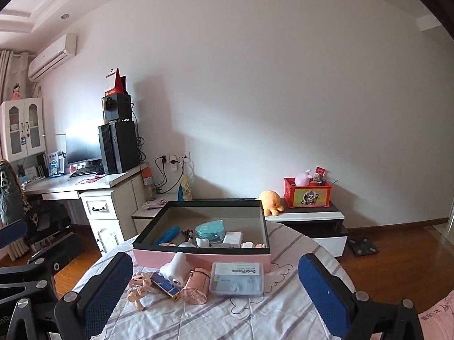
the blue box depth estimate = 326 millimetres
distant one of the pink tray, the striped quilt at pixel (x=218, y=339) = the pink tray
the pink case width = 40 millimetres
